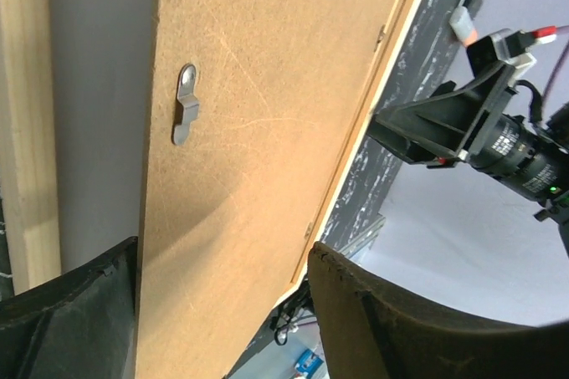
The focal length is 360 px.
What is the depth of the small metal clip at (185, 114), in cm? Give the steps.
Physical size ≈ 2.6 cm
Opposite edges: (183, 144), (191, 64)
Size in pixels = √((191 − 183)² + (144 − 64)²) = 80 px
Depth = focal length × physical size / size in pixels = 360 × 2.6 / 80 = 11.7 cm
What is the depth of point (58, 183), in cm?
15.7
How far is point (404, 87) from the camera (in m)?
0.464
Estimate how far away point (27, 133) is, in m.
0.136
